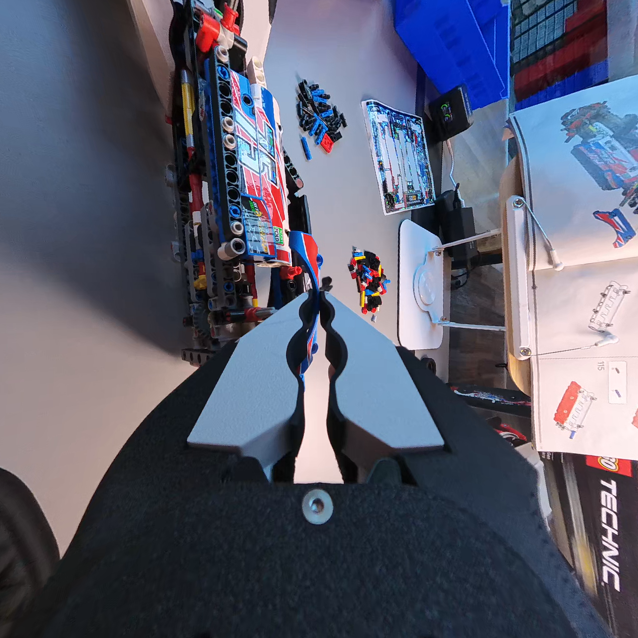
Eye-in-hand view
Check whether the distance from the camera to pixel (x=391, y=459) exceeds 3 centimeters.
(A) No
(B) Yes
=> (B)
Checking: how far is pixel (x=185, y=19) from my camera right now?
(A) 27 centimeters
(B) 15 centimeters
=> (B)
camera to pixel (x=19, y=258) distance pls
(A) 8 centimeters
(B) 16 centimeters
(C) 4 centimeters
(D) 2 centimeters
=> (B)
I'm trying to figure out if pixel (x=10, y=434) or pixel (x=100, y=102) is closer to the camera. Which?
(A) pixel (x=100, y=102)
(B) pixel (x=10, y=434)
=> (B)
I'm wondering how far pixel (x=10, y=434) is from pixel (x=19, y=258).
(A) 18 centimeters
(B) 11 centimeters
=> (B)
